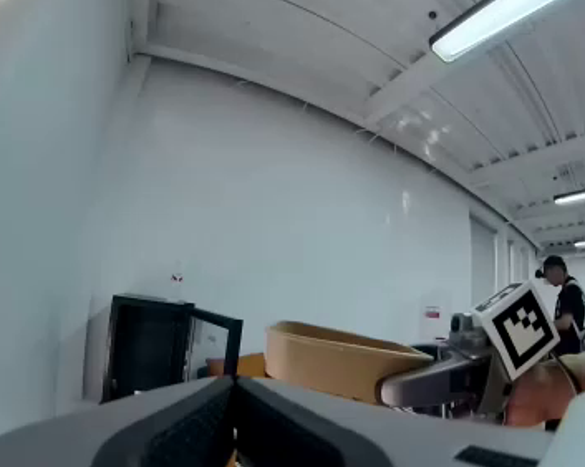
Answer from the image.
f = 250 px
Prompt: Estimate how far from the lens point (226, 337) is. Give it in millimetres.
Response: 849 millimetres

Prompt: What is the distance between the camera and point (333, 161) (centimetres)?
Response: 217.7 centimetres

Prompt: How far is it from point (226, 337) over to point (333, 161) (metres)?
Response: 1.766 metres

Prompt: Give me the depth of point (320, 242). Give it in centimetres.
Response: 195.3 centimetres

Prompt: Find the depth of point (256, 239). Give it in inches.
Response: 66.1 inches

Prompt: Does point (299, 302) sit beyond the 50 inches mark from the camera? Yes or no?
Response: yes

